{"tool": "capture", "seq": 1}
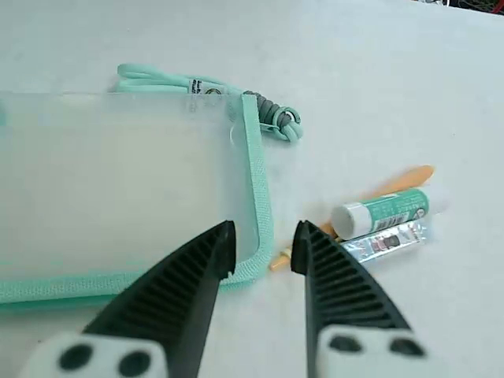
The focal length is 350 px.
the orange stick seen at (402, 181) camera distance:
0.251 m
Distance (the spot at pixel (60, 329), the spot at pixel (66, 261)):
0.034 m
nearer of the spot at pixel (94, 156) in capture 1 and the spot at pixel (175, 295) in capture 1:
the spot at pixel (175, 295) in capture 1
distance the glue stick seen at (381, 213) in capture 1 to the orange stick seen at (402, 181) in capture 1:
0.059 m
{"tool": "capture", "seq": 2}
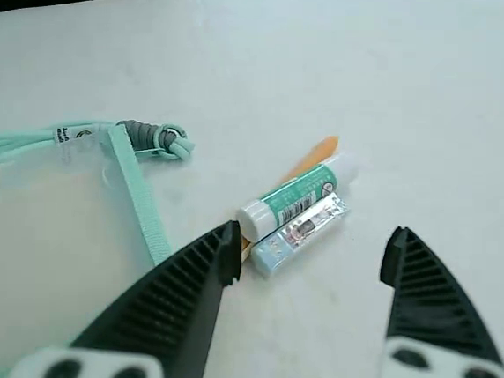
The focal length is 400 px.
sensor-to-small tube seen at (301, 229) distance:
0.208 m
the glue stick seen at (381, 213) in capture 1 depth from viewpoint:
0.204 m
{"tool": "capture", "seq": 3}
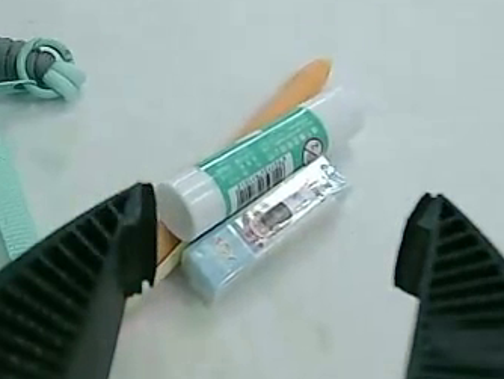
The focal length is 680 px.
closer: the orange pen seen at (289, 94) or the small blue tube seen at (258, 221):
the small blue tube
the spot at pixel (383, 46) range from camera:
0.284 m
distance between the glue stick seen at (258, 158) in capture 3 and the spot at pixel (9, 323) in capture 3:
0.130 m
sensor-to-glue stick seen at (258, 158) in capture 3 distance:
0.217 m
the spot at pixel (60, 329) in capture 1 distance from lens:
0.167 m
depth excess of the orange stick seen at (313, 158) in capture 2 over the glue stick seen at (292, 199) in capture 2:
0.045 m
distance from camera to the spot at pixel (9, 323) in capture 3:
0.095 m
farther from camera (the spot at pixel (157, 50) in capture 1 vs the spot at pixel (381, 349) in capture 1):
the spot at pixel (157, 50) in capture 1
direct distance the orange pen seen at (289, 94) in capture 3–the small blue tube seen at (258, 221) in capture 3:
0.070 m
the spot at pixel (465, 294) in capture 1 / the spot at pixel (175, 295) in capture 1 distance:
0.189 m
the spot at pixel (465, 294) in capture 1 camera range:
0.211 m
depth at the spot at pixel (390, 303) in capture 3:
0.219 m
